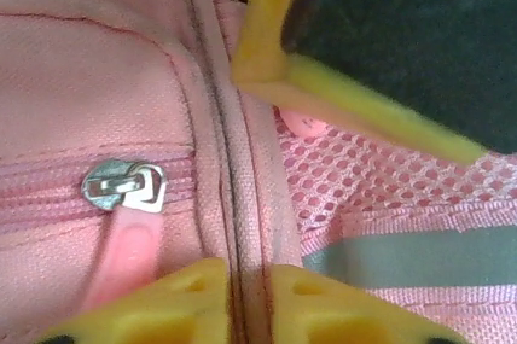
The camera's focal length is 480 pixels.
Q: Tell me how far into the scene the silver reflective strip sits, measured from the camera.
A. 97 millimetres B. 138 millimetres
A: A
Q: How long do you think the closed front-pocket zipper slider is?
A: 16 millimetres.
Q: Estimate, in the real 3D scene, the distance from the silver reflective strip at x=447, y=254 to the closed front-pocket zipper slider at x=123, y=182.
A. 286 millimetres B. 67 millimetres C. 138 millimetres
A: B
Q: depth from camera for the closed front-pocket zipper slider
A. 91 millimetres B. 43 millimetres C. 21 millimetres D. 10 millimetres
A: A
